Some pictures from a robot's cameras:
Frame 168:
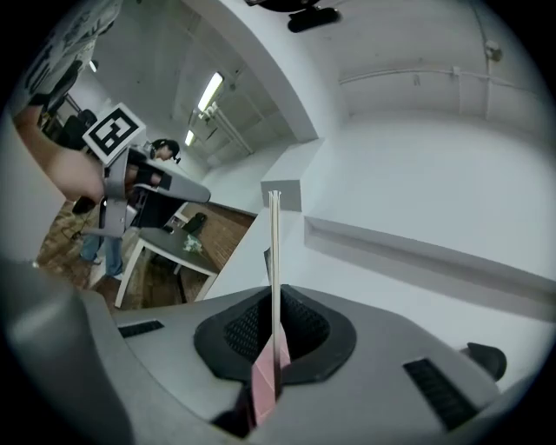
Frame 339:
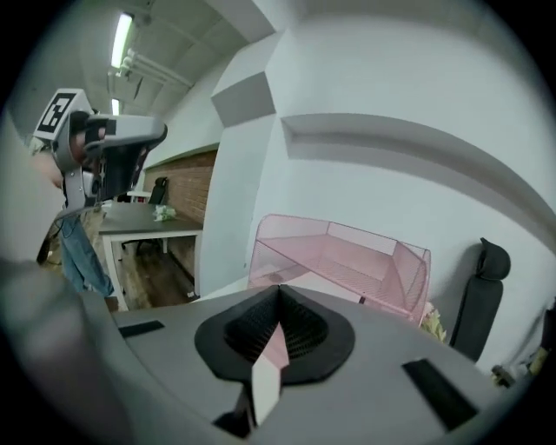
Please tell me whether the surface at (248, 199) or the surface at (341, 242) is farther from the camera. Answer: The surface at (248, 199)
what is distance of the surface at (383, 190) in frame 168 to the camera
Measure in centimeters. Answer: Approx. 60.6 cm
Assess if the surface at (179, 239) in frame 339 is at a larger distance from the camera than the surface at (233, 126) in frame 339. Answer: Yep
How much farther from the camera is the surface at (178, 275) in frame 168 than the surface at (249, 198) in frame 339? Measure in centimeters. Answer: 119.5 cm
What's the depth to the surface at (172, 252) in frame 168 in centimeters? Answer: Approx. 87.3 cm
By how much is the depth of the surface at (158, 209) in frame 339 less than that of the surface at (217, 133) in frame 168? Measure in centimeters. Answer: 219.2 cm
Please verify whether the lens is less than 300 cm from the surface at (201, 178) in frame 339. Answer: Yep
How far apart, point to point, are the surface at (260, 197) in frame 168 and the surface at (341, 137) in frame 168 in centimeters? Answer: Approx. 106.2 cm
